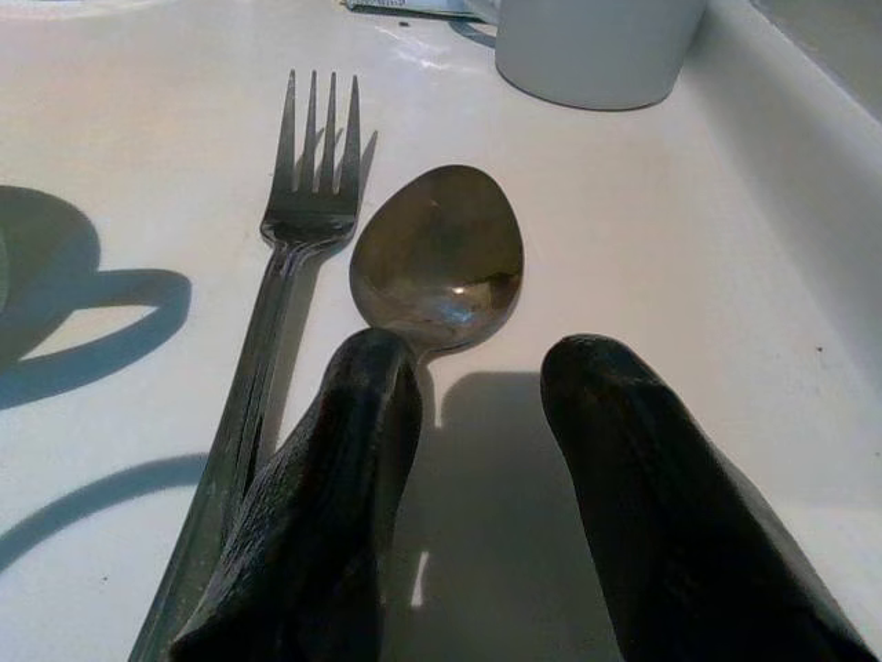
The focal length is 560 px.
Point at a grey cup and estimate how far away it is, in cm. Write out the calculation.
Position in the image: (596, 47)
Edge pixels: (495, 55), (685, 55)
Span in the image = 685 - 495 = 190 px
Physical span ≈ 7.2 cm
Depth = focal length · physical span / span in the image = 560 · 7.2 / 190 = 21.2 cm
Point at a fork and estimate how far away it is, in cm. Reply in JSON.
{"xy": [296, 235], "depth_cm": 14.2}
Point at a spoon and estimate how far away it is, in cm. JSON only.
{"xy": [438, 264], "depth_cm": 13.7}
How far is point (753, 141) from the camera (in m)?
0.182
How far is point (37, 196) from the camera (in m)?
0.155
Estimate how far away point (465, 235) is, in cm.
14.3
